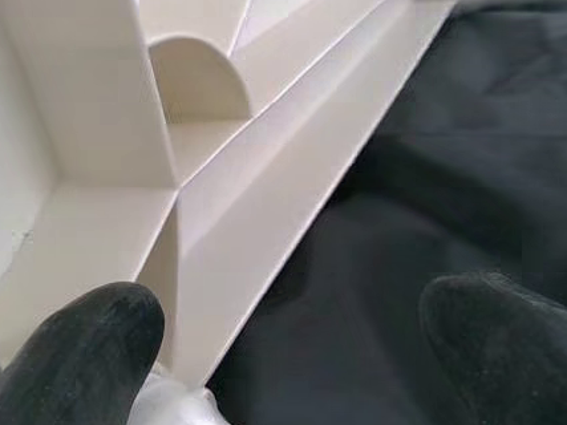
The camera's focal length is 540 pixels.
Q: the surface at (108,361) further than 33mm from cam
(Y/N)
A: Y
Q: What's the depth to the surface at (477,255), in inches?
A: 7.1
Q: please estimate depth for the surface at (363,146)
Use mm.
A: 253
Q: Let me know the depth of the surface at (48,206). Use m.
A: 0.125
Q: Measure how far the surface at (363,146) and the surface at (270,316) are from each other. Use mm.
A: 113
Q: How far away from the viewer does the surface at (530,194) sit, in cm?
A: 20.3
